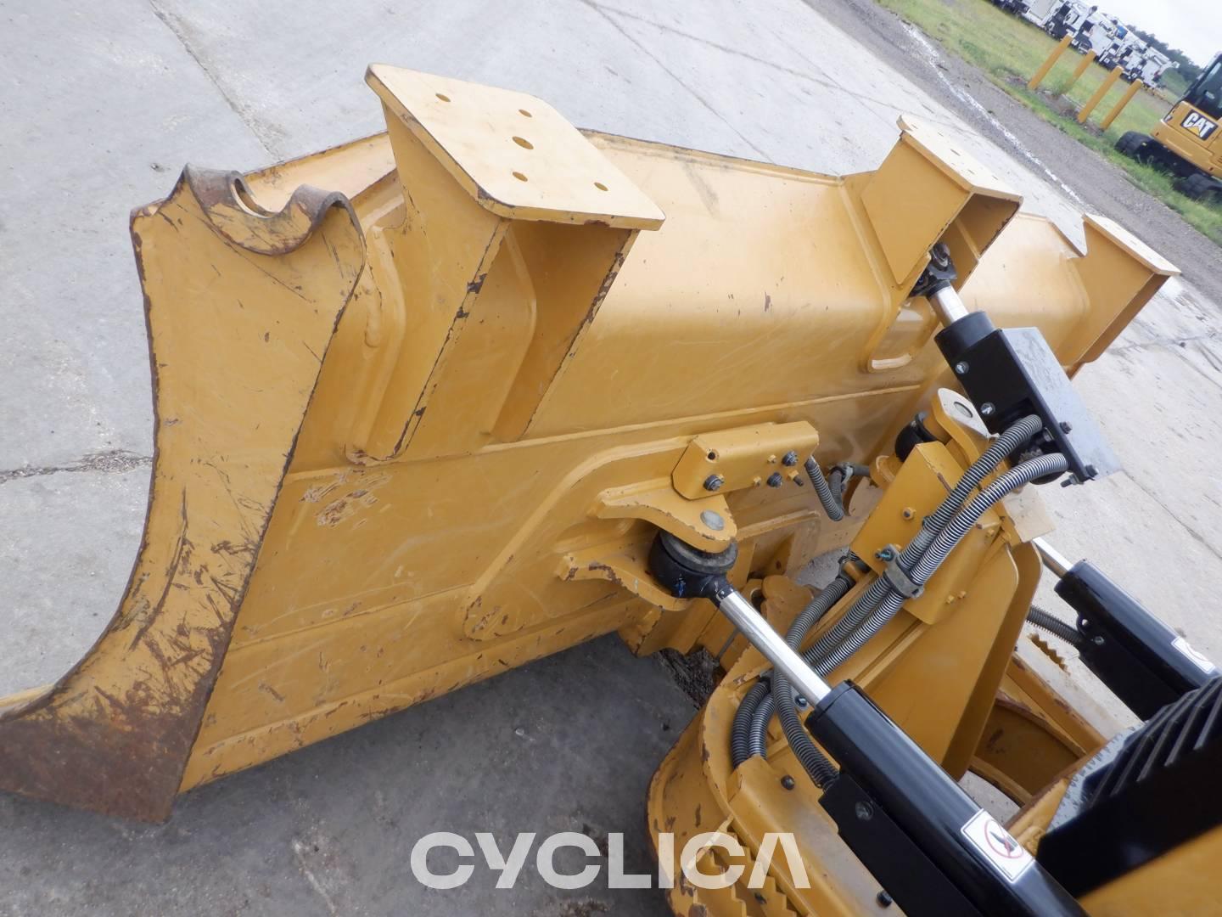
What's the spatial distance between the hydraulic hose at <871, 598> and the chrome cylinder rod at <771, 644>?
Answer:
Approximately 21 cm.
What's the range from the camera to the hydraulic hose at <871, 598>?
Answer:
Approximately 169 cm.
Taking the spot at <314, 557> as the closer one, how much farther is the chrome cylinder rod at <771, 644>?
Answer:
Approximately 21 cm.
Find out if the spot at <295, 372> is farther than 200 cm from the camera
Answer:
No.
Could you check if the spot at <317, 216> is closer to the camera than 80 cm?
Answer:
No.
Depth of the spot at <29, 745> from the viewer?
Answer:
Approximately 140 cm.
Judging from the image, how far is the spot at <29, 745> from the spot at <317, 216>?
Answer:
Approximately 77 cm.
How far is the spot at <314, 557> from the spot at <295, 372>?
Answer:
Approximately 26 cm.
